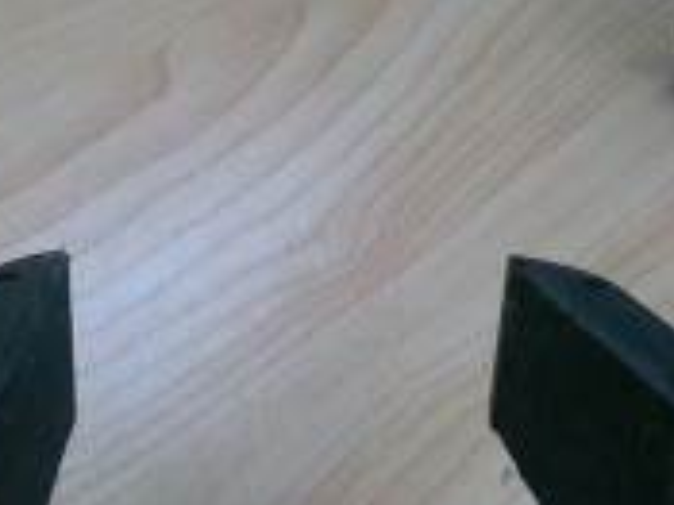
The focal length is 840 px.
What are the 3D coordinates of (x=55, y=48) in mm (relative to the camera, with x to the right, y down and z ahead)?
(-70, -51, 202)

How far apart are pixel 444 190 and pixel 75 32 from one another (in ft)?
0.332

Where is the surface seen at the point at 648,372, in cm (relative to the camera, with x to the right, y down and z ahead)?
(2.7, 1.1, 8.0)

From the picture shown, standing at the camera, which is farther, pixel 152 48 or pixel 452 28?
pixel 452 28

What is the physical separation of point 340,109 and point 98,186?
69 mm

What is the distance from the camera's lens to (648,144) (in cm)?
24.7

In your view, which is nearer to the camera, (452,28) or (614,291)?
(614,291)

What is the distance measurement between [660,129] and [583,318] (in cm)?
18.0

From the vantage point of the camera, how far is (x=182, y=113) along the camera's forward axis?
0.202 m

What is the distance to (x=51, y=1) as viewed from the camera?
0.210 m

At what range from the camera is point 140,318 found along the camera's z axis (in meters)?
0.166

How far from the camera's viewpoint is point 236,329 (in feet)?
0.564

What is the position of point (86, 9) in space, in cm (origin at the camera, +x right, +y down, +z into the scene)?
(-6.6, -6.4, 21.3)

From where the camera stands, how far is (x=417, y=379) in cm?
17.9

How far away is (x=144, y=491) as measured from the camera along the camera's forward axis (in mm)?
147

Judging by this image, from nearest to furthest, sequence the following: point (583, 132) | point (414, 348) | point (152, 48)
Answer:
1. point (414, 348)
2. point (152, 48)
3. point (583, 132)

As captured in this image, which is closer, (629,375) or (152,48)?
(629,375)

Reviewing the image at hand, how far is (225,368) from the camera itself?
6.52 inches

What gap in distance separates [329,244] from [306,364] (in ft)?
0.104

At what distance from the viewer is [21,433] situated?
7.7cm

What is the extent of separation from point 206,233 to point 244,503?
61 mm

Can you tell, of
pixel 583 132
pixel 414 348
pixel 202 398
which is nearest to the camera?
pixel 202 398

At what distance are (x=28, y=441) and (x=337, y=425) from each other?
0.308 ft
